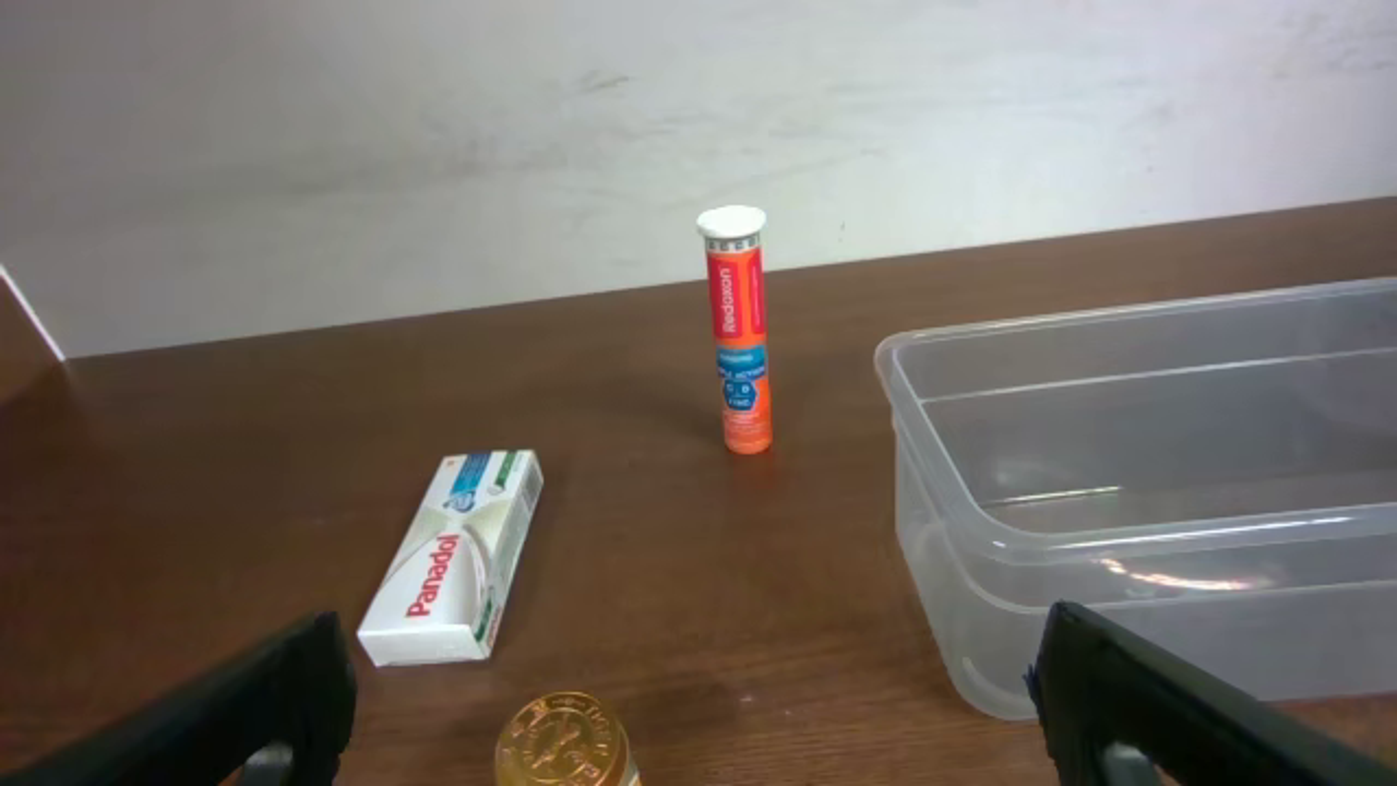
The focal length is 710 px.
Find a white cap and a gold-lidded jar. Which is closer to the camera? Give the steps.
White cap: at (730, 221), depth ≈ 34.1 cm
Gold-lidded jar: at (564, 745), depth ≈ 21.0 cm
Compare the depths: 21.0 < 34.1
Answer: gold-lidded jar
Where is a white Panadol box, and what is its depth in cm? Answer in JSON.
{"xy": [439, 601], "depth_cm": 30.1}
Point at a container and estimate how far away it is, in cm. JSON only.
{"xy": [1147, 448], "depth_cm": 34.2}
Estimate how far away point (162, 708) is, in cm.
6.8
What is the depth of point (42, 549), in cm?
39.9
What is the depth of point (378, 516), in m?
0.393
